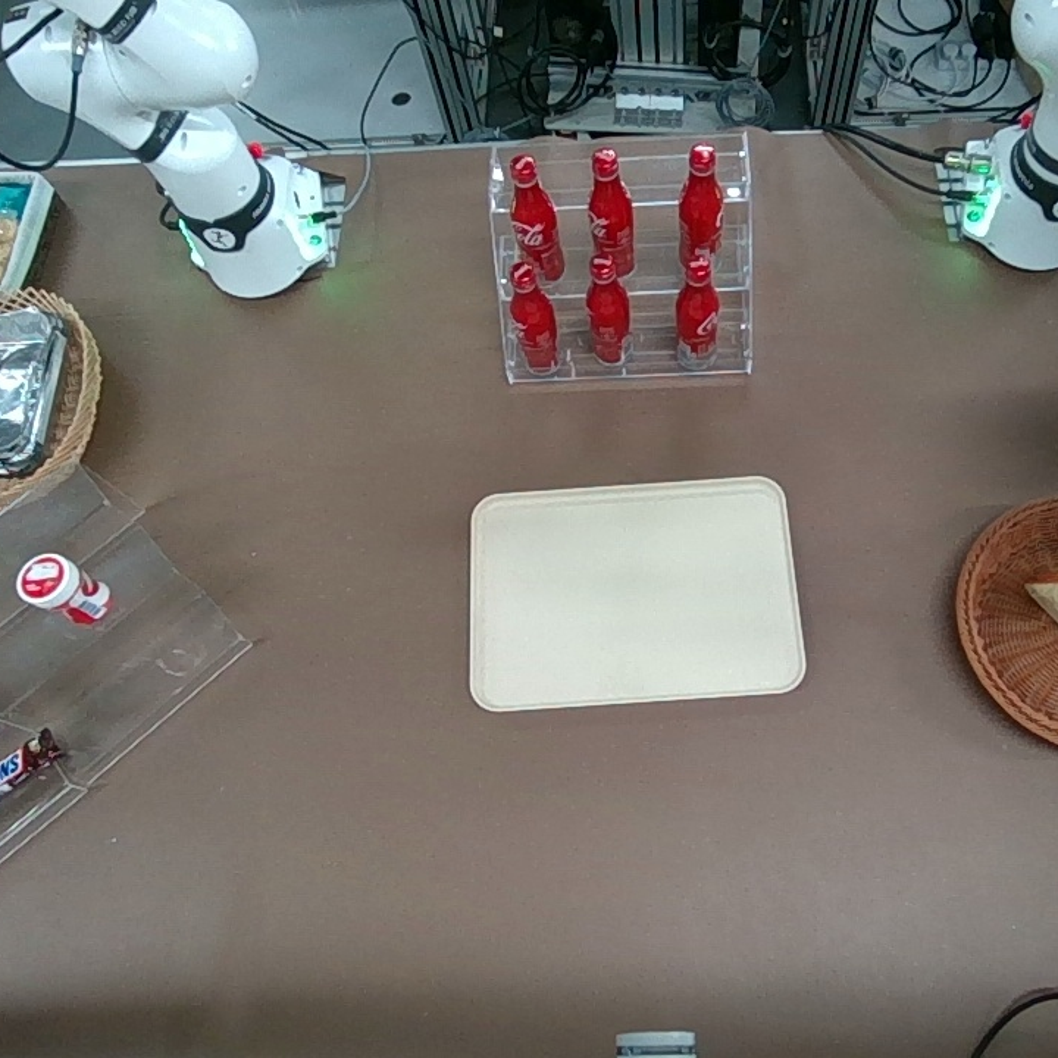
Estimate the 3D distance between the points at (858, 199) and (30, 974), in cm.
134.8
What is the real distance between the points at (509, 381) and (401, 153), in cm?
42.8
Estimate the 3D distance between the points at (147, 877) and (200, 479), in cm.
47.3
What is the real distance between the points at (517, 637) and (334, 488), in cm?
31.0
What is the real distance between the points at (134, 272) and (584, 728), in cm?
89.9
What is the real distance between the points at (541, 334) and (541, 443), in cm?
13.5
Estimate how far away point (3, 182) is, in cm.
133.9
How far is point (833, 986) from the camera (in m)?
0.95
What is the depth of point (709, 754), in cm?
104.8
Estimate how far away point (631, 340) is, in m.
1.20
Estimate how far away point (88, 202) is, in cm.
138.2
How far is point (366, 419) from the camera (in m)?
1.23
